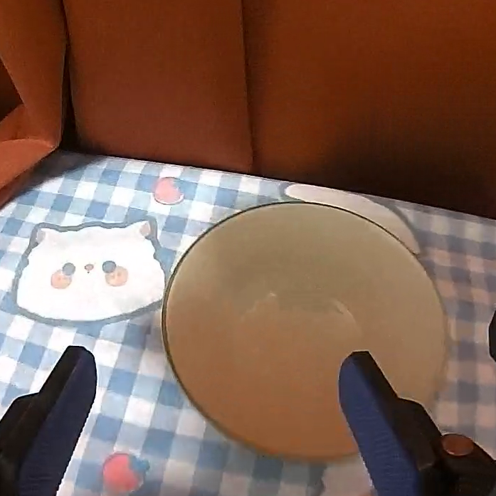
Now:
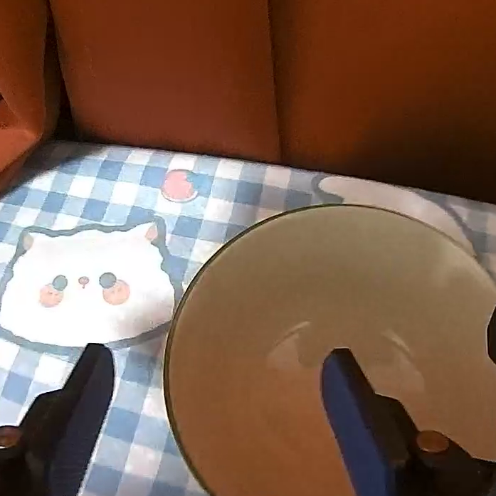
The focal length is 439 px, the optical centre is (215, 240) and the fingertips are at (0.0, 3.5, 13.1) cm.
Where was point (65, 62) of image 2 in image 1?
[75, 83]
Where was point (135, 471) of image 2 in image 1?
[133, 420]
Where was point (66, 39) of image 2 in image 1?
[79, 65]
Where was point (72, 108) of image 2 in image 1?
[77, 124]
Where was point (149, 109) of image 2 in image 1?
[144, 126]
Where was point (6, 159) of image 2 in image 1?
[22, 164]
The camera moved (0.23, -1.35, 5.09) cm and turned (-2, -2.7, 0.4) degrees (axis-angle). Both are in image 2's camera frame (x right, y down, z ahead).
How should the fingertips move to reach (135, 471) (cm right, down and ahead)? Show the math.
Same point in image 1: (133, 420)
Lens distortion: too large to triangulate
Estimated depth ≈ 17.2 cm
Right of the camera ≈ -3.5 cm
Down from the camera ≈ 10.2 cm
Offset = (right, down, depth) - fingertips = (-3.5, 10.2, 17.2) - (0.0, 3.5, 13.1) = (-3.5, 6.7, 4.1) cm
Would the fingertips close on that exact spot? no
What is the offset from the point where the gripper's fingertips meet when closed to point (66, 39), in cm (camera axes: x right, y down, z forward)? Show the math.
Same point in image 1: (79, 65)
Lens distortion: too large to triangulate
Estimated depth ≈ 19.0 cm
Right of the camera ≈ -7.3 cm
Down from the camera ≈ -9.8 cm
Offset = (right, down, depth) - fingertips = (-7.3, -9.8, 19.0) - (0.0, 3.5, 13.1) = (-7.3, -13.3, 5.9) cm
Would the fingertips close on that exact spot? no
